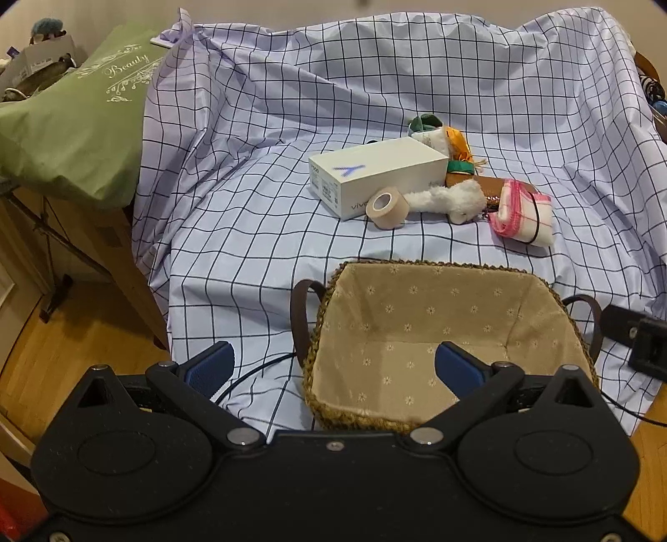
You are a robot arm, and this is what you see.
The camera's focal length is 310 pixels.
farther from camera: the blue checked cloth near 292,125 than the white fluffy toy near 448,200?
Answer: yep
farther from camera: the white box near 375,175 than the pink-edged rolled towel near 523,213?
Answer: yep
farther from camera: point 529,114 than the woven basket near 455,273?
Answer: yep
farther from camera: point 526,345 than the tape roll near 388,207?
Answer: nope
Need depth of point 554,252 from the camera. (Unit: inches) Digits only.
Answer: 12.8
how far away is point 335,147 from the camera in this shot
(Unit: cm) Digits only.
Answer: 55.5
